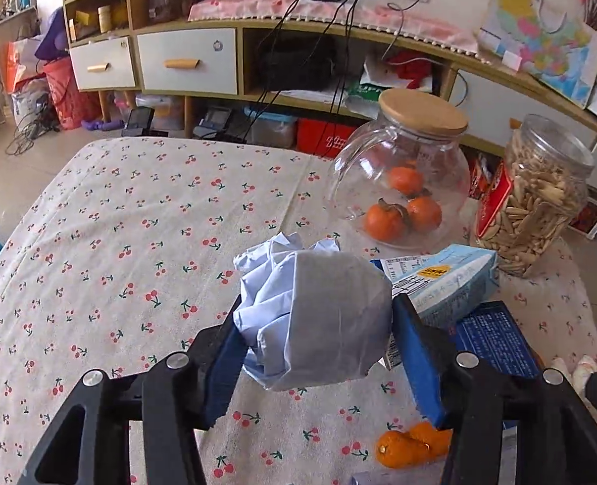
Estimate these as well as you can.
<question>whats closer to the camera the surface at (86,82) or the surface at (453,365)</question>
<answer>the surface at (453,365)</answer>
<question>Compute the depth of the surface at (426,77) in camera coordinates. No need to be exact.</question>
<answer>approximately 26 inches</answer>
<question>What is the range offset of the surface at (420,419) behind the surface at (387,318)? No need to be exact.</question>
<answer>approximately 3 inches</answer>
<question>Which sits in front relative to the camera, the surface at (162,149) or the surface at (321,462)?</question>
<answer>the surface at (321,462)</answer>
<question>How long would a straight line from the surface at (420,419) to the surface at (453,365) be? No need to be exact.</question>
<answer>approximately 6 inches</answer>
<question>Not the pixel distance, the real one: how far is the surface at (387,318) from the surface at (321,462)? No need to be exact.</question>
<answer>approximately 6 inches</answer>
